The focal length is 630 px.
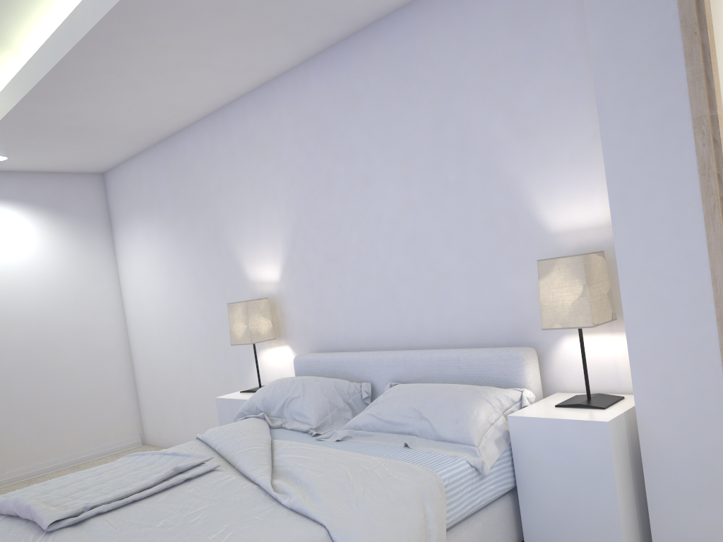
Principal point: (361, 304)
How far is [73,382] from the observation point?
5351mm

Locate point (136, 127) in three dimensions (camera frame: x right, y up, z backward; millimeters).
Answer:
(-1588, 1252, -4414)

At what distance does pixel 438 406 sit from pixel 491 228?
864 millimetres

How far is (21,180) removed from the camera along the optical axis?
5.19m

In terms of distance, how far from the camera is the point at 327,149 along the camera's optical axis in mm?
3558

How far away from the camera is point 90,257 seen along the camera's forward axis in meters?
5.53

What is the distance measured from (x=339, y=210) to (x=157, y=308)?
240 centimetres

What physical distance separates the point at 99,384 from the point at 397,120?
3785mm

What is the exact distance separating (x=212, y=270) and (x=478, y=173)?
2376mm

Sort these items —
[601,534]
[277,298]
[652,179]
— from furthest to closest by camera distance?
[277,298] > [601,534] > [652,179]

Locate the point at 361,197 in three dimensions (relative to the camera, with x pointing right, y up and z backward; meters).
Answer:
(0.00, 0.58, -3.42)

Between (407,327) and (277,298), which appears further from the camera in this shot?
(277,298)

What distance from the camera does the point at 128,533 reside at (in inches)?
76.3

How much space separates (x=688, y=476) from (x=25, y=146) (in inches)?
180

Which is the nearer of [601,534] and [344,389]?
[601,534]

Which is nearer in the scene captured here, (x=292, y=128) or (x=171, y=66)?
(x=171, y=66)

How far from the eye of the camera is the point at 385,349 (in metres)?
3.43

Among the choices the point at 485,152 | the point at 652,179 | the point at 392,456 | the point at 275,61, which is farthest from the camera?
the point at 275,61

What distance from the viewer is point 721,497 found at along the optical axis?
2.03m

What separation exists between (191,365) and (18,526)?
9.16 ft

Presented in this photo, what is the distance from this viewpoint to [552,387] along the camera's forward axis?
8.99 ft

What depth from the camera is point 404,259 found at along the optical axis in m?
3.25

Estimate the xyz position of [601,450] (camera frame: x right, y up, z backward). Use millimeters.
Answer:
(834, -508, -2176)
